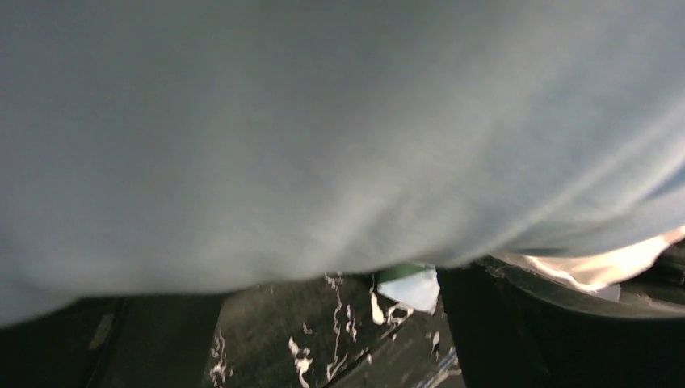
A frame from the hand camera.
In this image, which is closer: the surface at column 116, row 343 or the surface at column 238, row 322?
The surface at column 116, row 343.

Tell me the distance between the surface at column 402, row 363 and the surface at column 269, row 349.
Around 12.4 centimeters.

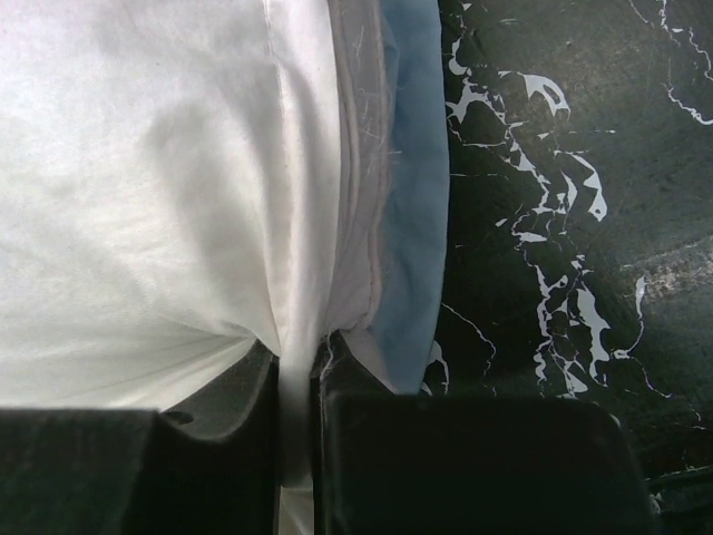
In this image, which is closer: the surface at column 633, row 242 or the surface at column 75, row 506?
The surface at column 75, row 506.

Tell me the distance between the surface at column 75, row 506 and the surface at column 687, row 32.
Around 26.7 centimeters.

